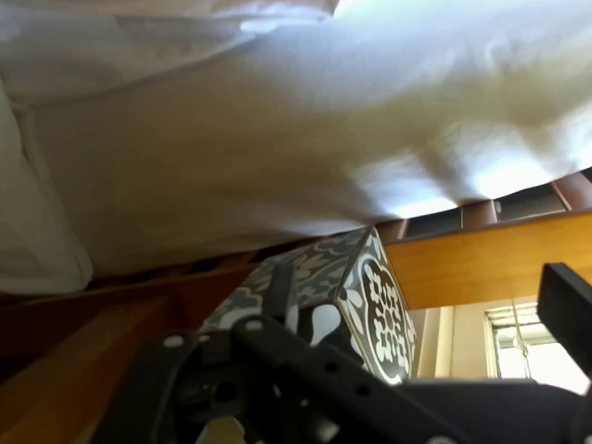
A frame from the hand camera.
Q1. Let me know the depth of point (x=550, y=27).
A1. 37.7 cm

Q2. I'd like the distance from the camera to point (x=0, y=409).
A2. 35.0 cm

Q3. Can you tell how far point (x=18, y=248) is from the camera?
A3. 62.4 cm

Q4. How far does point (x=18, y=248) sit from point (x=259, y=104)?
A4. 38.1 cm

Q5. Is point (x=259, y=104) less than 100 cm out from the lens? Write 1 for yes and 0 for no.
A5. 1

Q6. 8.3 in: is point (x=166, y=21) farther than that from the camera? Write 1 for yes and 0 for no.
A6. 1

